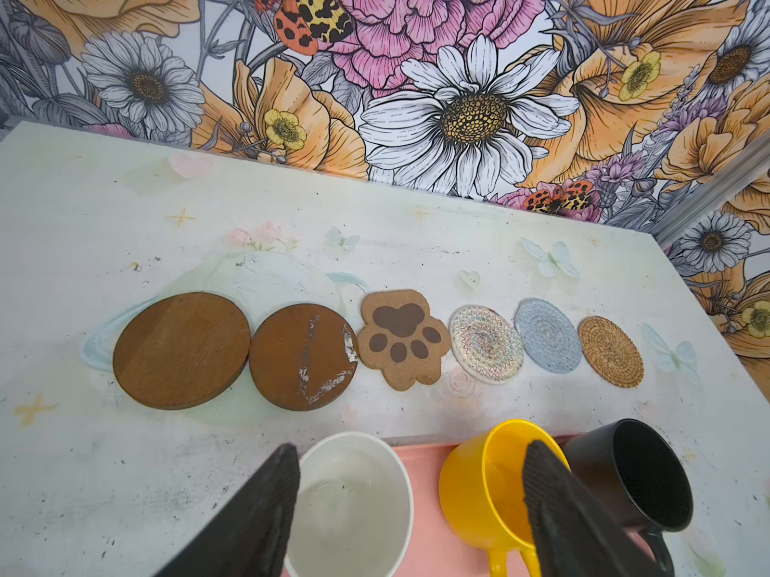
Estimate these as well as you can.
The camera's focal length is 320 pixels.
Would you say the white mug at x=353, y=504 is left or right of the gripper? Left.
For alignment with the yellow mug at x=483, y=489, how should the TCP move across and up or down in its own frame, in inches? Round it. The in-plane displacement from the gripper axis to the yellow mug at x=483, y=489 amounts to 2 in right and 6 in down.
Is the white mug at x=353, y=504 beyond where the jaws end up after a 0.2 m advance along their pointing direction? no
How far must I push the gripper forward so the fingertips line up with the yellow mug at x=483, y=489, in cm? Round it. 8 cm in the pointing direction.
